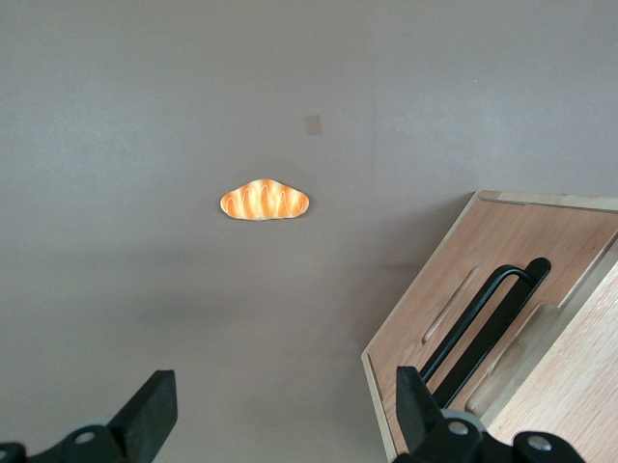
farther object (the point at (x=306, y=232) | the point at (x=531, y=258)):
the point at (x=306, y=232)
the point at (x=122, y=341) z distance from camera:
0.631 m
range the point at (x=531, y=258) to the point at (x=28, y=227):
0.717 m
the point at (x=122, y=341)–the point at (x=166, y=289) distance:
0.122 m
3D distance between the point at (x=421, y=197) and the point at (x=50, y=17):
0.624 m
